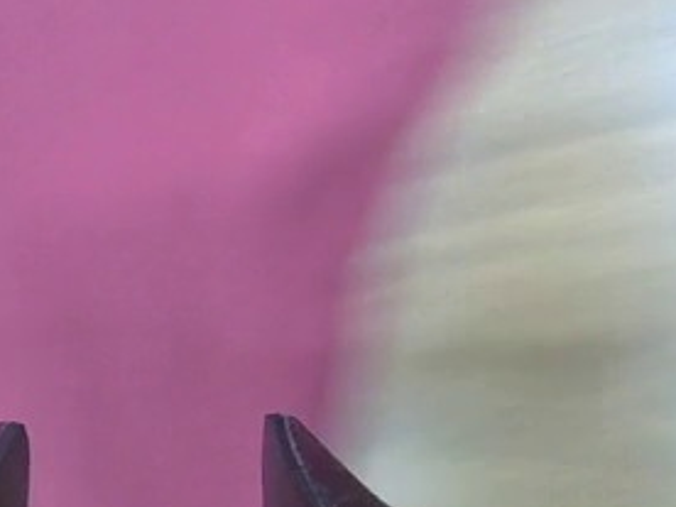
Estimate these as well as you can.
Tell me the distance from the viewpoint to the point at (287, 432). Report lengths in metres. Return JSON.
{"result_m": 0.135}
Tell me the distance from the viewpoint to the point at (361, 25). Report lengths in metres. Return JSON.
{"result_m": 0.220}
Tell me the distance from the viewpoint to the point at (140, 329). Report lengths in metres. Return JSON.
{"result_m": 0.239}
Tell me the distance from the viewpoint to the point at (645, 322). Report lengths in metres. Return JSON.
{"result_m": 0.214}
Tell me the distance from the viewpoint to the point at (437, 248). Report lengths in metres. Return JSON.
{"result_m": 0.221}
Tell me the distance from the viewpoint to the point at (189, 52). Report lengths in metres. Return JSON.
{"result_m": 0.229}
